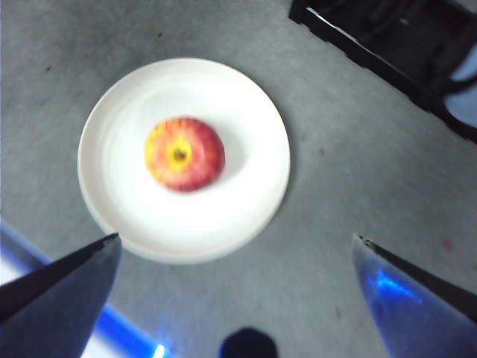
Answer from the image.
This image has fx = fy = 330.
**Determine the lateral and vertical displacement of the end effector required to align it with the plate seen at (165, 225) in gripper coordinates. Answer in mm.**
Left by 77 mm; down by 89 mm

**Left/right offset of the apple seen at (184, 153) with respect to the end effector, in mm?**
Left by 50 mm

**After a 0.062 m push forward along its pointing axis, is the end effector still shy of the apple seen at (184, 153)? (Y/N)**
Y

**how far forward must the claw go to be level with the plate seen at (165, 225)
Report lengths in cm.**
~17.3 cm

